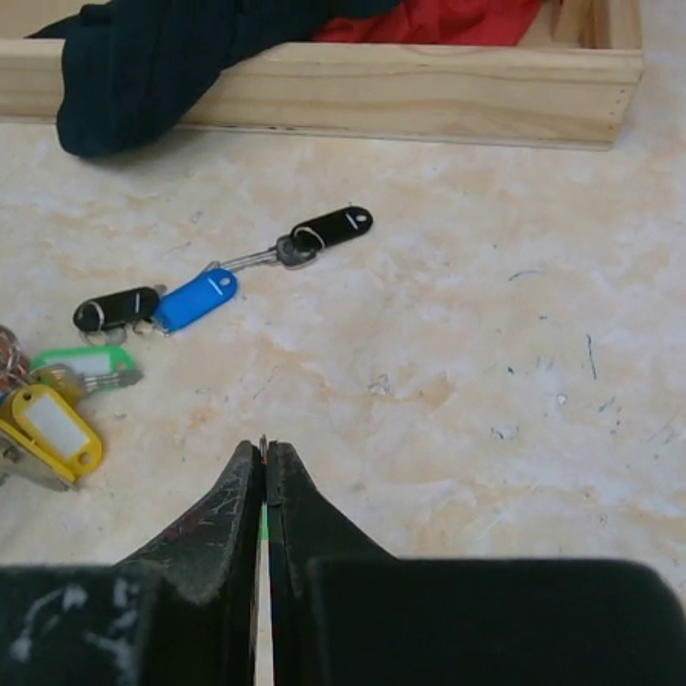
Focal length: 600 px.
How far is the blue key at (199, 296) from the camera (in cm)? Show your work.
True size ≈ 4.9 cm
Endpoints: (156, 322), (233, 276)
Size in the image = √((233 − 156)² + (322 − 276)²) = 90 px
Distance from the camera = focal length × true size / size in the image = 600 × 4.9 / 90 = 32.7 cm
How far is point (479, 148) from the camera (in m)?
0.360
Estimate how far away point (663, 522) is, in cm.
24.6
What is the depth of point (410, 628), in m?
0.033
